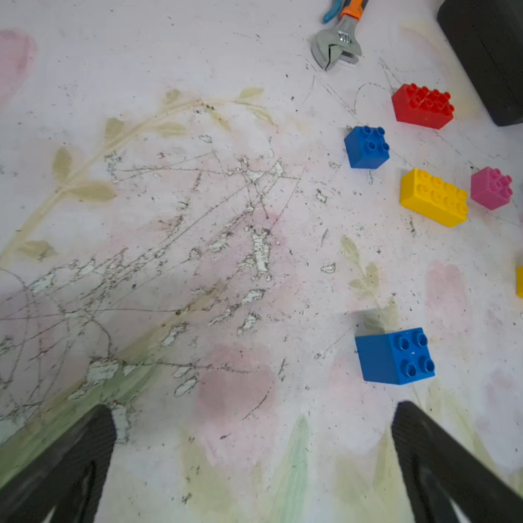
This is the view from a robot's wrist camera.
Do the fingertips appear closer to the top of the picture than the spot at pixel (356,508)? Yes.
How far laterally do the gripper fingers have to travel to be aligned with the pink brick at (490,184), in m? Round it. 0.26 right
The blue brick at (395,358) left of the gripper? No.
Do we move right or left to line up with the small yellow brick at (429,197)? right
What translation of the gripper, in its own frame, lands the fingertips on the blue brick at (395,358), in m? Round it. 0.10 right, 0.06 down and 0.09 forward
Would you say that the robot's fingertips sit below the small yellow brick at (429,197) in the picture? Yes.
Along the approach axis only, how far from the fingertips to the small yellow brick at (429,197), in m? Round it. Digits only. 0.21
